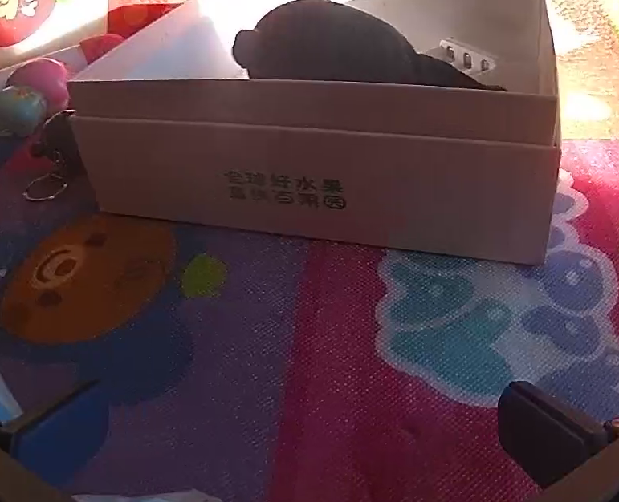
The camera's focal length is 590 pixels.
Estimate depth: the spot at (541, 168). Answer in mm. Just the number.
195
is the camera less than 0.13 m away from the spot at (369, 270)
No.
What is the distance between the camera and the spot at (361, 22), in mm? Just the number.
259
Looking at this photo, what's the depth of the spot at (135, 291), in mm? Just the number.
227
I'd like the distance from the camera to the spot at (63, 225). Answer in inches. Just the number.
10.6
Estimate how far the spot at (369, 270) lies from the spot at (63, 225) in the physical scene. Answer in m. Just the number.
0.149
